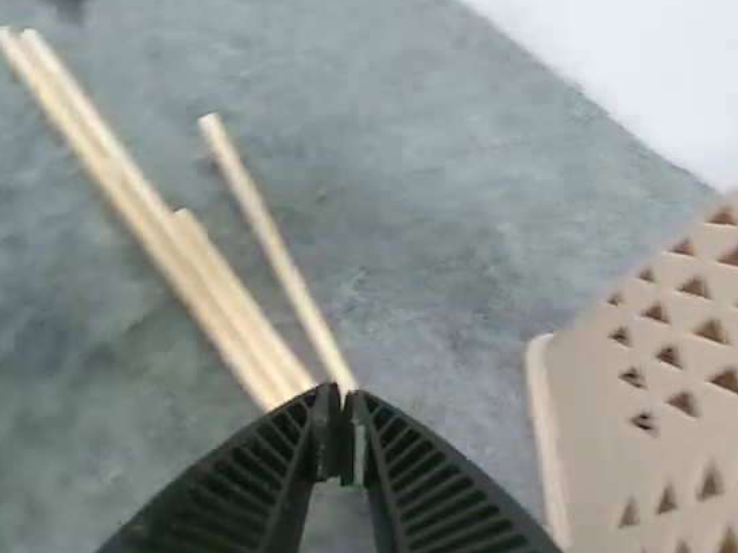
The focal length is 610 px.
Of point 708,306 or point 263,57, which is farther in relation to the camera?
point 263,57

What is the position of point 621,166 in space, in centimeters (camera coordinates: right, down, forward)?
(15.6, -6.8, 37.4)

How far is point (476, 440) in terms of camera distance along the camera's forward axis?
0.718 feet

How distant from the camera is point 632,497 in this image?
0.184 metres

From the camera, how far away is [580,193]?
0.338 m

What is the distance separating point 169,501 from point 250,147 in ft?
0.607

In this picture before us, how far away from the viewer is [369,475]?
0.114m

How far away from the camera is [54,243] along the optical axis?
0.196 meters

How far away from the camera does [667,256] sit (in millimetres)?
195

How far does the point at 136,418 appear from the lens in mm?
177

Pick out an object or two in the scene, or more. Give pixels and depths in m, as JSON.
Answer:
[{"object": "splayed stick", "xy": [266, 242], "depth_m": 0.229}, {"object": "basket wall", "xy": [704, 409], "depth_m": 0.167}]

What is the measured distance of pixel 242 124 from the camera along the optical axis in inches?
10.17

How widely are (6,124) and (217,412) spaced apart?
122 millimetres

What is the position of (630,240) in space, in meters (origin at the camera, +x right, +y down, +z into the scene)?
(0.145, -0.020, 0.333)

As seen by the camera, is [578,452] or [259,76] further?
[259,76]

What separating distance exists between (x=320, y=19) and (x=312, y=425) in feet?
0.867

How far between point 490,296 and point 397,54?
155mm

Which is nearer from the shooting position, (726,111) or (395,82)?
(395,82)
